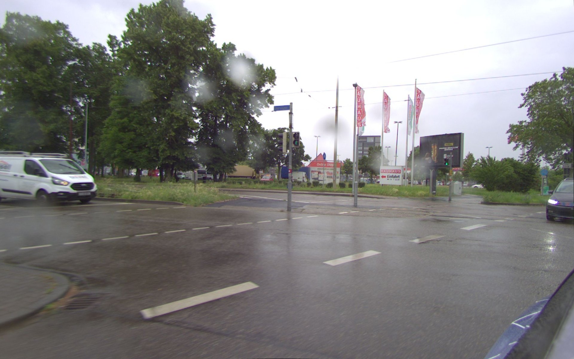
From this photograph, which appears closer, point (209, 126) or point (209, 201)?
point (209, 201)

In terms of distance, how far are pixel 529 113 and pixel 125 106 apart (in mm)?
49127

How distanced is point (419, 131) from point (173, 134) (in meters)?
27.4

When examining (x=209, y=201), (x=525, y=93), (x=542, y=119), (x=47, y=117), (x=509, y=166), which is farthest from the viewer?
(x=47, y=117)

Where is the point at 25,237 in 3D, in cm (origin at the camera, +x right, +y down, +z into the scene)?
(-576, 132, 663)

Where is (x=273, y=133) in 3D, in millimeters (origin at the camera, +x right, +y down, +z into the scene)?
(-1375, -6031, 43862)

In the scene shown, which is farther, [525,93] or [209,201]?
[525,93]

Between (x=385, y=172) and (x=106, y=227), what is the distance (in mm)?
30344

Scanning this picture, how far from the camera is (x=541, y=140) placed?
29.6 meters

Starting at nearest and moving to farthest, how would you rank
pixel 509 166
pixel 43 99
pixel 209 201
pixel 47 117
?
1. pixel 209 201
2. pixel 509 166
3. pixel 47 117
4. pixel 43 99

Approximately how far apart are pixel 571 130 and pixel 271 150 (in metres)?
33.9

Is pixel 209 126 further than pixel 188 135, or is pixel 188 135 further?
pixel 209 126

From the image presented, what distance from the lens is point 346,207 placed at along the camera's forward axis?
1347cm

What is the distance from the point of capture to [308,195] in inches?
821

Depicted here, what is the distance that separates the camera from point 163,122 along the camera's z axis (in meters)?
33.0

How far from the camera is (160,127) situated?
33.5 meters

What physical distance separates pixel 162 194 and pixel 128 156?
24.0 meters

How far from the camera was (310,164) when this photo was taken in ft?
116

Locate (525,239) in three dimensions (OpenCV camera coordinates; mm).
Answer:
(5888, 1478, 7202)

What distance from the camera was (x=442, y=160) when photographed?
85.7 ft

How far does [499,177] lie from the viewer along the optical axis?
37589 millimetres

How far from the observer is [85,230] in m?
7.48

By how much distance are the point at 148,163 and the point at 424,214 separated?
32490 millimetres
